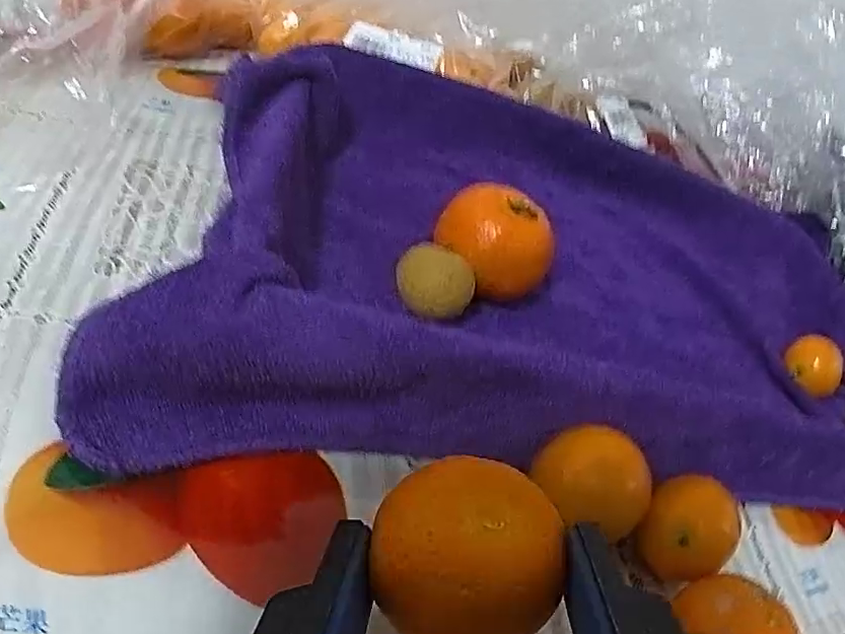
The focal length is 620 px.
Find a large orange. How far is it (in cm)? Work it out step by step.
Location: (592, 474)
Edge pixels: (561, 432), (634, 528)
Size in pixels = √((634 - 561)² + (528 - 432)²) = 121 px
Real size ≈ 3.2 cm
Depth = focal length × real size / size in pixels = 620 × 3.2 / 121 = 16.4 cm
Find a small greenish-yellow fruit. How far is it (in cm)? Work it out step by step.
Location: (435, 282)
Edge pixels: (397, 267), (472, 297)
Size in pixels = √((472 - 397)² + (297 - 267)²) = 81 px
Real size ≈ 2.6 cm
Depth = focal length × real size / size in pixels = 620 × 2.6 / 81 = 19.9 cm
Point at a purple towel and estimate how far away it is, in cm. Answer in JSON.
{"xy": [666, 313], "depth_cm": 27.5}
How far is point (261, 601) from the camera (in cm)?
12.4
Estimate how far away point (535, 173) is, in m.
0.32
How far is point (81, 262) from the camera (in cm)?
16.6
